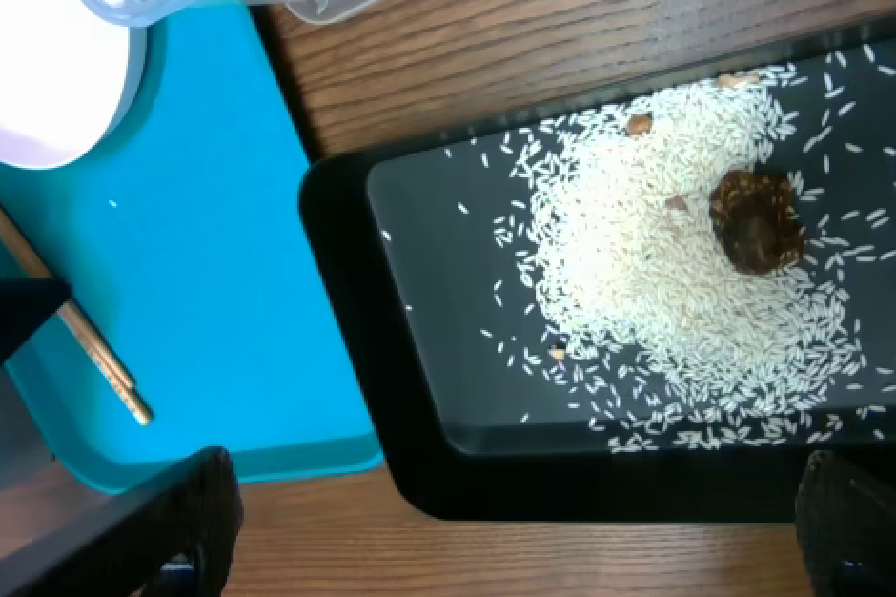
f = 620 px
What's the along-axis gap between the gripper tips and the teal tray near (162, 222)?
I'd say 0.260 metres.
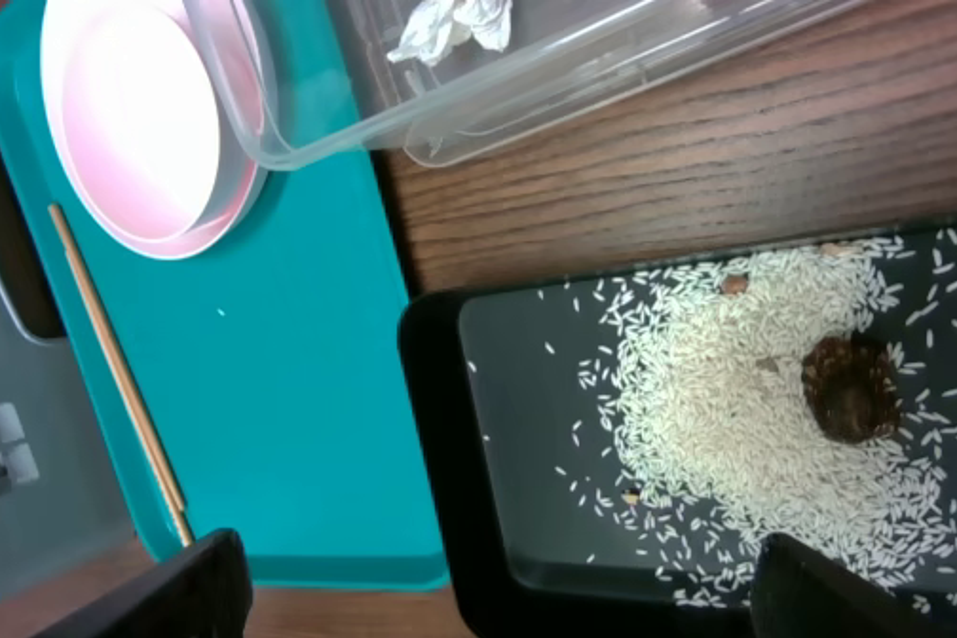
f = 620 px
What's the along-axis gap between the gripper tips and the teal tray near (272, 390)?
I'd say 0.271 metres.
